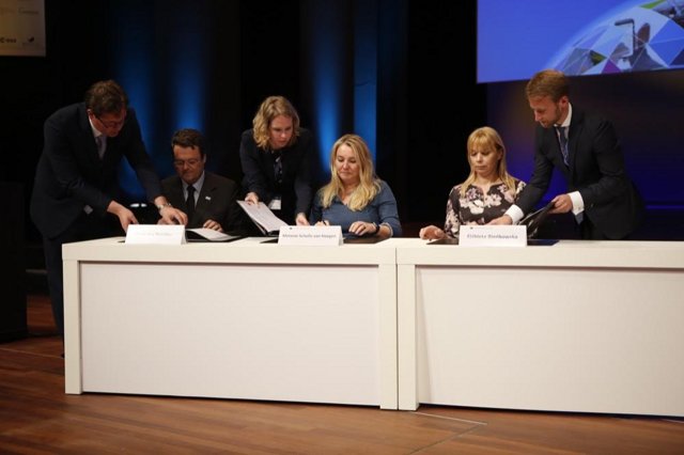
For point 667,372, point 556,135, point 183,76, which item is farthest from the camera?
point 183,76

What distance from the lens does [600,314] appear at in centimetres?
287

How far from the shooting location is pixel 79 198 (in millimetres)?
3787

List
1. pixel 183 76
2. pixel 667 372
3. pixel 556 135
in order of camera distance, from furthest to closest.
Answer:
pixel 183 76 > pixel 556 135 > pixel 667 372

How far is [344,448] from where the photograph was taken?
8.55 ft

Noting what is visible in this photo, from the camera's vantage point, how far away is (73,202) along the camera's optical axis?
3881mm

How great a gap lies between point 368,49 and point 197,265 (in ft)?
13.4

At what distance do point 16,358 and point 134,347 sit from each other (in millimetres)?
1125

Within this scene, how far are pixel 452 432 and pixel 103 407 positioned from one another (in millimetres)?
1242

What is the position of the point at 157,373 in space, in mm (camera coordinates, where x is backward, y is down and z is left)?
(-3260, 532, 672)

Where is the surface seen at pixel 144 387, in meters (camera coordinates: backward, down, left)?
(-3.28, 0.59, 0.72)

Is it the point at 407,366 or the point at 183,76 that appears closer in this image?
the point at 407,366

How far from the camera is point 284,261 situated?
3.10 metres

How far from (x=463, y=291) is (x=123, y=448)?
1.19 m

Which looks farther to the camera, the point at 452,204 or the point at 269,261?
the point at 452,204

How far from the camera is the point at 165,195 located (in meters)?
4.03

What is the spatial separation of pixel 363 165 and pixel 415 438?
1.35m

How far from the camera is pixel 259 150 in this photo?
3961 millimetres

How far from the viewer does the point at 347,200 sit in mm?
3725

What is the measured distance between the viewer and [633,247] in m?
2.87

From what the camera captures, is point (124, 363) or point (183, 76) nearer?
point (124, 363)

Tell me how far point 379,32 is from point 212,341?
473 centimetres

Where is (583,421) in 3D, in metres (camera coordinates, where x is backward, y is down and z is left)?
(-2.86, 0.62, -0.77)
